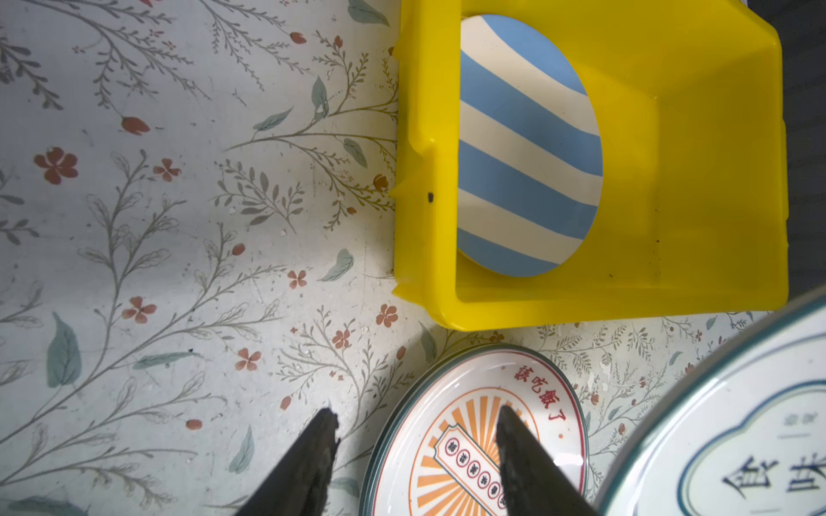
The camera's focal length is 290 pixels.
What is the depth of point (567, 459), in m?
0.256
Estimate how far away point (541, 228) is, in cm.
25.7
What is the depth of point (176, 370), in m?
0.167
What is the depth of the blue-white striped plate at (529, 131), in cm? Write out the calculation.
Real span ~ 20.3 cm
Edge pixels: (528, 276), (533, 28)
Span in the image = sqrt((533 - 528)**2 + (276 - 28)**2) = 248 px
Distance from the camera = focal length * real span / span in the image = 290 * 20.3 / 248 = 23.7 cm
